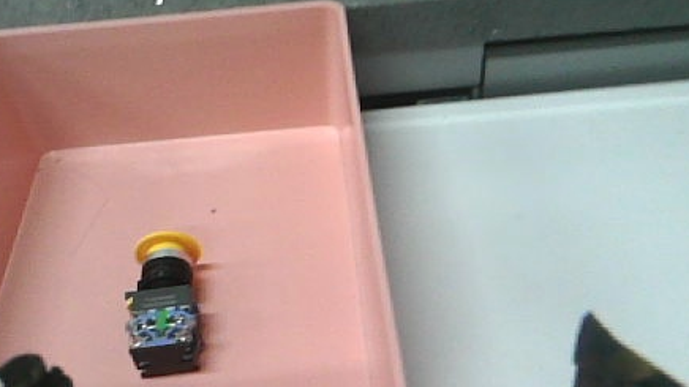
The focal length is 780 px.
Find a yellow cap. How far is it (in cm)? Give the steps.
Position in the image: (163, 240)
Opposite edges: (136, 247), (201, 247)
Apparent size = 201 − 136 = 65 px
Physical size ≈ 3.8 cm
Distance from the camera = focal length × physical size ÷ apparent size = 780 × 3.8 ÷ 65 = 45.6 cm
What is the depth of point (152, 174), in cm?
54.7
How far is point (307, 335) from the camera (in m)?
0.441
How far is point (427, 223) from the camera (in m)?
0.496
